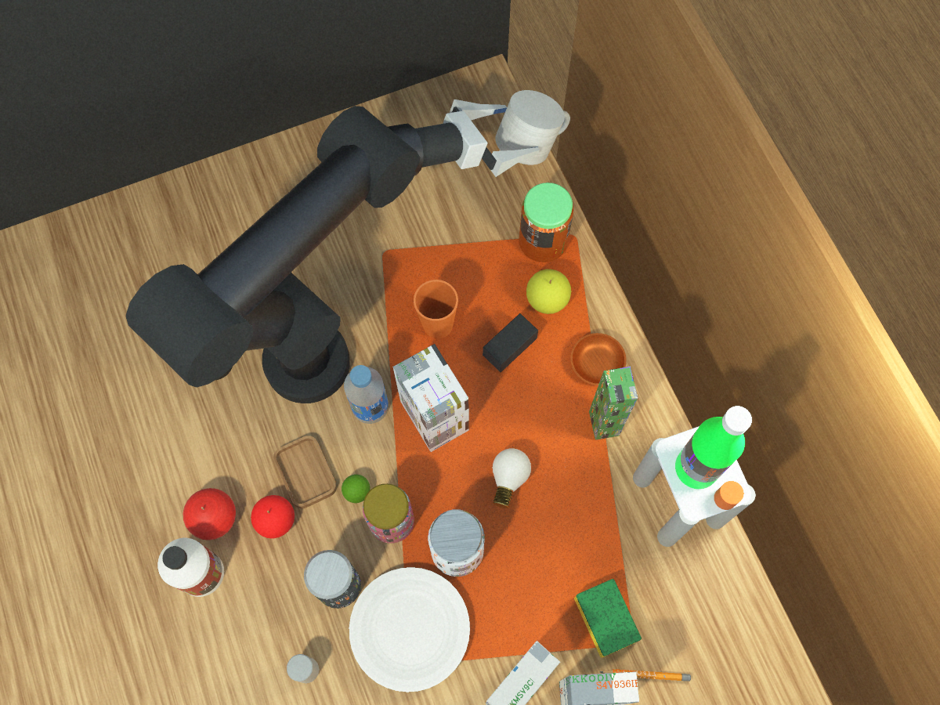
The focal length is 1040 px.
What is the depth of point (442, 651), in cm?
147.6
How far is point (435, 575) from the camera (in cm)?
150.0
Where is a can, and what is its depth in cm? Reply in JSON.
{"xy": [332, 579], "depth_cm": 140.0}
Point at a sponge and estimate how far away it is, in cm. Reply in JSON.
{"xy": [607, 618], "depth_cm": 146.3}
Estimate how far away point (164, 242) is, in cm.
171.0
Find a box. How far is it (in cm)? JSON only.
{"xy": [525, 677], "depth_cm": 130.6}
